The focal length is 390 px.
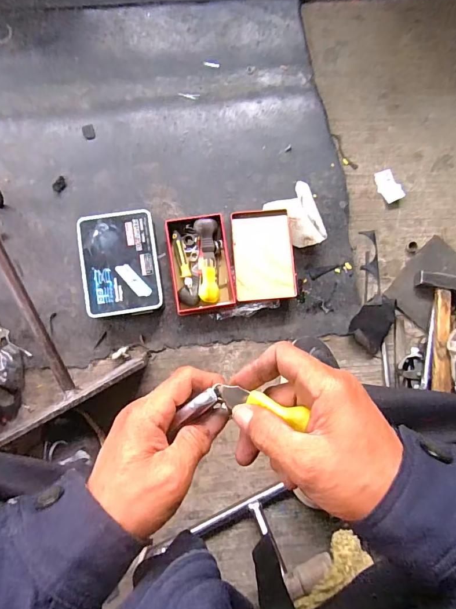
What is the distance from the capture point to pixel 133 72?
657 mm

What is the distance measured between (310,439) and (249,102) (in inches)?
24.19

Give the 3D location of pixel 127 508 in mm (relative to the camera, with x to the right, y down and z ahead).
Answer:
(-61, 125, 236)

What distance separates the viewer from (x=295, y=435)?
0.764 ft

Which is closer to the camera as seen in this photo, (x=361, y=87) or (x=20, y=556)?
(x=20, y=556)

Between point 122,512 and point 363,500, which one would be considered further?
point 122,512

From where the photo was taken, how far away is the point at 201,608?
17.1 centimetres

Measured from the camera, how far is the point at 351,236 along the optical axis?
2.221ft

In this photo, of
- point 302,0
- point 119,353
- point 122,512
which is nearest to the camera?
point 122,512

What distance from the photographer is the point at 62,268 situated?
62.7 cm

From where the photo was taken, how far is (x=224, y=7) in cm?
66.6

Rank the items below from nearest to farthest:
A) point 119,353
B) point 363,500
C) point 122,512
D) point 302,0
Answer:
point 363,500
point 122,512
point 119,353
point 302,0

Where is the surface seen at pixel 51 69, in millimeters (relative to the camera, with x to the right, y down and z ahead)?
(-295, -392, 643)

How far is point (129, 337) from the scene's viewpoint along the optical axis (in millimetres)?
624

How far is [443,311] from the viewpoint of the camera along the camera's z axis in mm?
632

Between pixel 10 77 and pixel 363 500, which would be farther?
pixel 10 77

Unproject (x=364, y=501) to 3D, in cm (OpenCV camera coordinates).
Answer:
(7.5, 10.8, 21.3)

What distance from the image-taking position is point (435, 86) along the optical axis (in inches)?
26.91

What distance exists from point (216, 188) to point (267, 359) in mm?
460

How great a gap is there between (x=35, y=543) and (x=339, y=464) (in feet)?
0.610

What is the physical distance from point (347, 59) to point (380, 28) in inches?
3.01

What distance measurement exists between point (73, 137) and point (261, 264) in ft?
1.235

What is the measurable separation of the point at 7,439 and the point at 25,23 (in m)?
0.656
